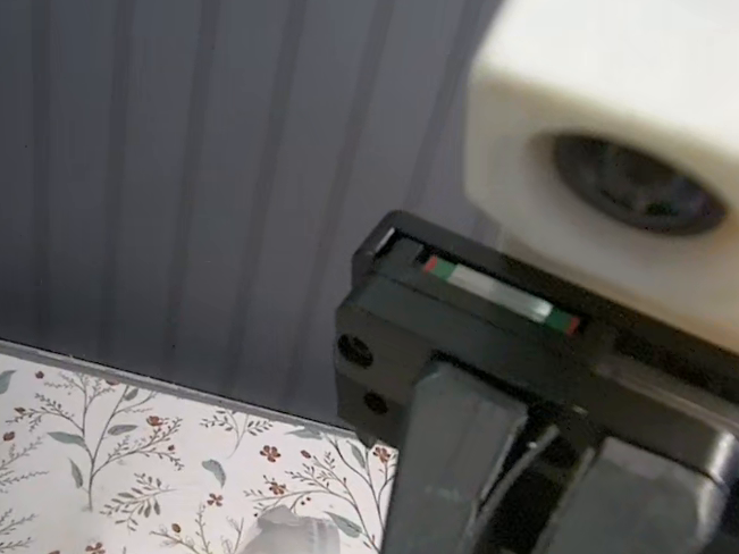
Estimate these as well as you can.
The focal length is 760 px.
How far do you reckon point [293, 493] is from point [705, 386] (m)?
About 0.464 m
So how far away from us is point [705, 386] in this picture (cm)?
About 13.3 cm
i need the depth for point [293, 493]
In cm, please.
About 56.0 cm
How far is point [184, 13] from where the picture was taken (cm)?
About 55.8 cm
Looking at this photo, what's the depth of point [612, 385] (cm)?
About 12.7 cm
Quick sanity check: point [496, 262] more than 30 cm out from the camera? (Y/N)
N
